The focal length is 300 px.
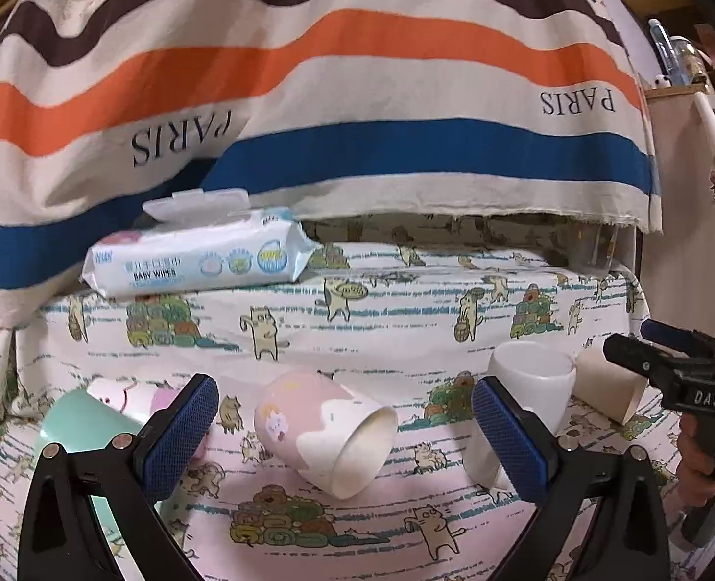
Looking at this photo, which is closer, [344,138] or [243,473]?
[243,473]

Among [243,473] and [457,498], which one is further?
[243,473]

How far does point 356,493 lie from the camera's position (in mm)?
202

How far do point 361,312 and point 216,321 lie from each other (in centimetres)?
13.0

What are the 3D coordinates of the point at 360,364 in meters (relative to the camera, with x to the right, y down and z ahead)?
(0.003, 0.070, 0.280)

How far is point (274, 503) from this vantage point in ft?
0.606

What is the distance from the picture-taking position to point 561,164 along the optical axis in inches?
12.60

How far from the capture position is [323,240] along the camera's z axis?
0.397m

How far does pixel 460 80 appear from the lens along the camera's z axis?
0.270 metres

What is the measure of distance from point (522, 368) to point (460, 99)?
11.25 inches

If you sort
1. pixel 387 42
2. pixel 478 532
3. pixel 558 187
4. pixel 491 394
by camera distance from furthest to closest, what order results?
pixel 558 187, pixel 387 42, pixel 478 532, pixel 491 394

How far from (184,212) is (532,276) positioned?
38.6 cm

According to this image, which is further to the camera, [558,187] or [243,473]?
[558,187]

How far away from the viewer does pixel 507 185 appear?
0.314m

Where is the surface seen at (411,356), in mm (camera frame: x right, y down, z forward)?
(54, 65, 290)

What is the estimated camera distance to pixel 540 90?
0.294 metres

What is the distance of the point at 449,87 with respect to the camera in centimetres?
27.4

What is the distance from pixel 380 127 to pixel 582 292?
1.135ft

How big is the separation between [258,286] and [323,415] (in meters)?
0.122

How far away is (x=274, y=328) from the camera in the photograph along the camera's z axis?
25.4 cm

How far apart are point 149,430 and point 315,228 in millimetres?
352

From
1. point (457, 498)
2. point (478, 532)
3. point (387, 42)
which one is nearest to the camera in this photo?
point (478, 532)

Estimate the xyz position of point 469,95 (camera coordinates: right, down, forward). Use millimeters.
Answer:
(131, -222, 275)
